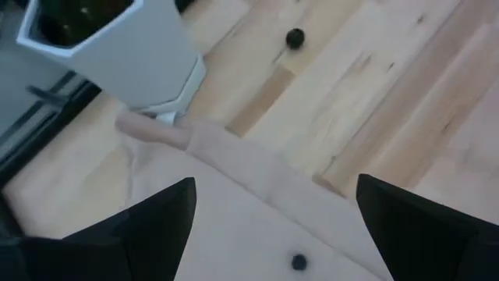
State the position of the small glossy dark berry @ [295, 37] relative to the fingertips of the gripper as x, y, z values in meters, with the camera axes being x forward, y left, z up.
(0.205, -0.044, 0.151)
